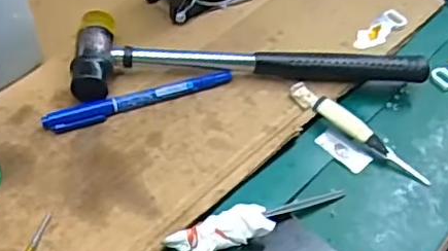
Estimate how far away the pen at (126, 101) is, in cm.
42.6
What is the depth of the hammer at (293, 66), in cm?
44.6
